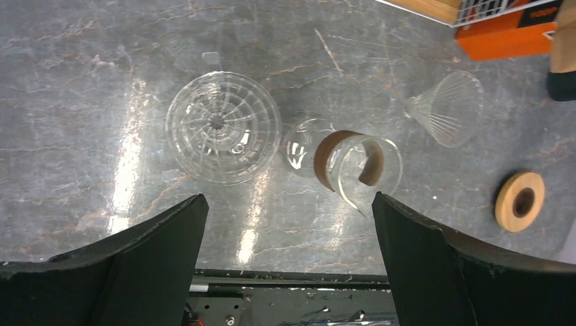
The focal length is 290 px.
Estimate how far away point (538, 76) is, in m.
0.530
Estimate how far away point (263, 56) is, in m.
0.350
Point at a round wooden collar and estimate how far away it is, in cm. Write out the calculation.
Position in the image: (521, 196)
Edges: (505, 229), (534, 172)
Size in pixels = sqrt((534 - 505)^2 + (229 - 172)^2) = 64 px
Real size: about 11.9 cm
Depth = focal length * real size / size in pixels = 290 * 11.9 / 64 = 53.9 cm
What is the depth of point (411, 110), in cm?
42.7
